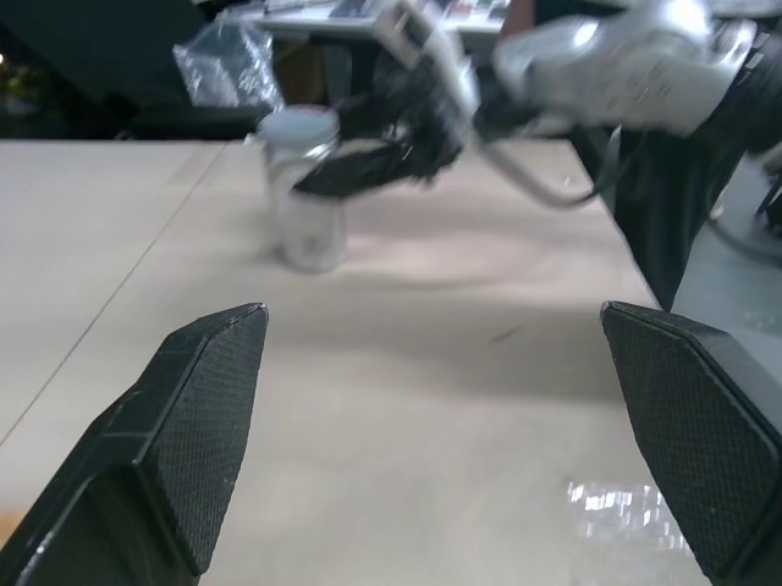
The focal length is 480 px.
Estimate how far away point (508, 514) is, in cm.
22.2
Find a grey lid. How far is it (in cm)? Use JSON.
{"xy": [297, 127], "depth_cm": 30.8}
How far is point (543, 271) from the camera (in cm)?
36.2
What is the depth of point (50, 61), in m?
0.87
